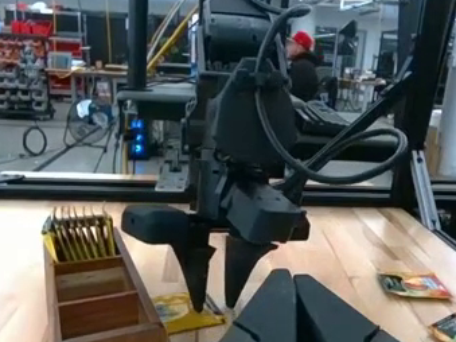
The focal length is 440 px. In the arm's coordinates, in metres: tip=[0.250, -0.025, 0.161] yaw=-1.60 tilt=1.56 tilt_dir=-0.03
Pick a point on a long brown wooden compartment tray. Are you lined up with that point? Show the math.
Long brown wooden compartment tray: at (100, 311)
Spot straight below the gripper: below the image
Gap right in the image ≈ -0.138 m
Gap up in the image ≈ 0.225 m
Image right, in the arm's axes = (cos(yaw), sin(yaw)) = (cos(-1.60), sin(-1.60)) = (-0.029, -1.000)
Image up, in the arm's axes = (-sin(yaw), cos(yaw)) = (1.000, -0.029)
Move = gap right × image right + gap up × image up = -0.138 × (-0.029, -1.000) + 0.225 × (1.000, -0.029) = (0.229, 0.131) m
New position = tip + move = (0.250, -0.025) + (0.229, 0.131) = (0.479, 0.106) m
Distance to move = √(0.229² + 0.131²) = 0.264 m
Lined up (within 0.02 m)? 0.264 ≥ 0.02, so no
